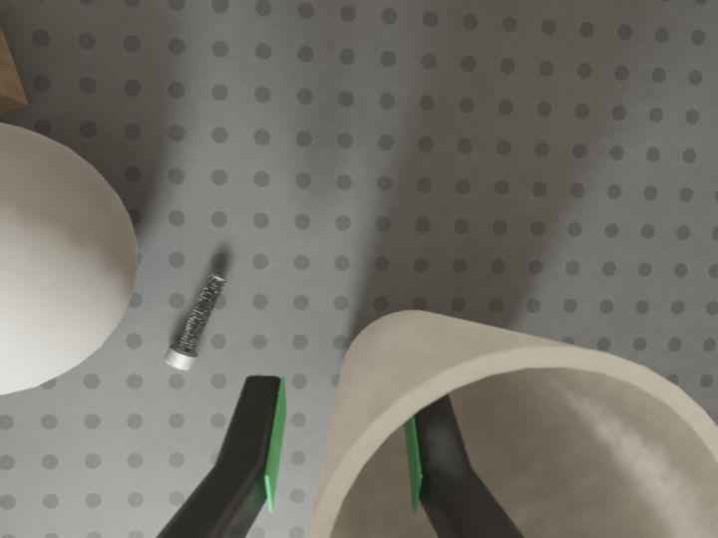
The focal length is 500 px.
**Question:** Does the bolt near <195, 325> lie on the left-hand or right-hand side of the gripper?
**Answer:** left

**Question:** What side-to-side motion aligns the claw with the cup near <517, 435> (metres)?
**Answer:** right: 0.048 metres

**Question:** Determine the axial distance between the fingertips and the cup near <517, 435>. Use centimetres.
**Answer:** 0.6 centimetres

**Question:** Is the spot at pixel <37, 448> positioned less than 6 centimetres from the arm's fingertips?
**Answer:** nope

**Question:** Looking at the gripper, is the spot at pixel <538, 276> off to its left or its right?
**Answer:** right

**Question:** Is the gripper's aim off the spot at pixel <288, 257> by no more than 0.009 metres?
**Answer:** nope

